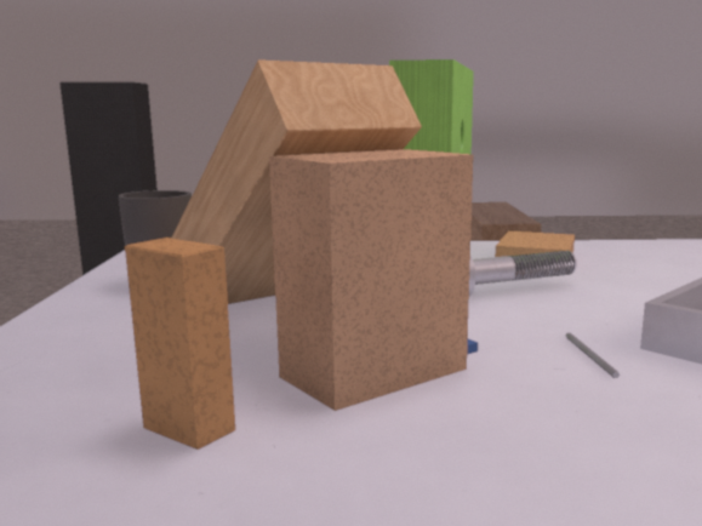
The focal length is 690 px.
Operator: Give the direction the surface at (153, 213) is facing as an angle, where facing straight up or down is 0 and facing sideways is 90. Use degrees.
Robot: 89
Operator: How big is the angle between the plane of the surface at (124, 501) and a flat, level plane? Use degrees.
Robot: 0
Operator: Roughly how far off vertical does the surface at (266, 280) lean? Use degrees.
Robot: 51
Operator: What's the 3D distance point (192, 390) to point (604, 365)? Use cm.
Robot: 21.9
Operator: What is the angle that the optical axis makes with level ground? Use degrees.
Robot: 13
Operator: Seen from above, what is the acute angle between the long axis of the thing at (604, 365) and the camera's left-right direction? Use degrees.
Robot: 85
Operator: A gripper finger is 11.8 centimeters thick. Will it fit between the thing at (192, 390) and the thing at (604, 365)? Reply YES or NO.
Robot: YES
